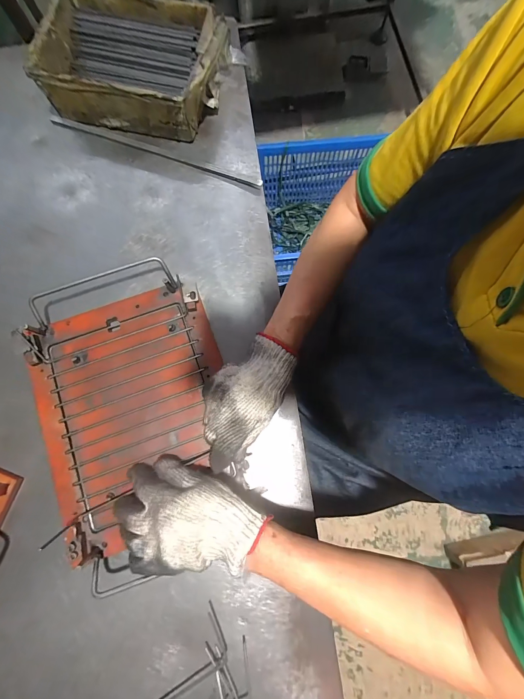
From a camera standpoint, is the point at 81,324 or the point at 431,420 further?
the point at 81,324

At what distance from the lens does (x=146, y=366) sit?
0.403m

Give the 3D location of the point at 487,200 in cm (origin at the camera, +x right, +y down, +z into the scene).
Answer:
(13.3, -8.8, 17.7)

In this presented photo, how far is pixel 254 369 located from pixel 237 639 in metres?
0.317

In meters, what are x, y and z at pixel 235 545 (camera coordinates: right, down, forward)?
(-0.026, 0.187, 0.286)

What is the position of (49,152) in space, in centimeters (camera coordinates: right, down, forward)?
(-34.9, -32.4, 49.4)

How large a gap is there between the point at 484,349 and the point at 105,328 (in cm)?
42.3

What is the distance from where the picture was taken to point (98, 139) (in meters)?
0.490

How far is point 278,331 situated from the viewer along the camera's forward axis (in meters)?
0.348

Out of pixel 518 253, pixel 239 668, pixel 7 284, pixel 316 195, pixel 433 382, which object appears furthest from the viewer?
pixel 316 195

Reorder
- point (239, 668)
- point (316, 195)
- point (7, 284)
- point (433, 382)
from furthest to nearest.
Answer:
1. point (316, 195)
2. point (7, 284)
3. point (239, 668)
4. point (433, 382)

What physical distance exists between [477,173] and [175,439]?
0.384 meters

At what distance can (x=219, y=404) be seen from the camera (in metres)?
0.314

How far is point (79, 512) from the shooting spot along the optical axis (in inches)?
14.44

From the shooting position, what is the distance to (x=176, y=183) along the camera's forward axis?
47.4cm

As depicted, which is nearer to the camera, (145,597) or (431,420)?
(431,420)

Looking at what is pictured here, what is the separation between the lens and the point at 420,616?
0.770 ft

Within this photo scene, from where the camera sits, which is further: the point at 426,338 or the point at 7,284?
the point at 7,284

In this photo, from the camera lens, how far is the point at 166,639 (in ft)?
1.155

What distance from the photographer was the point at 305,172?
1088mm

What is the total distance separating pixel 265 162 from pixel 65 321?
0.895m

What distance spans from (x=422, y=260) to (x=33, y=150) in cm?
62.4

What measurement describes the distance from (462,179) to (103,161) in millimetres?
520
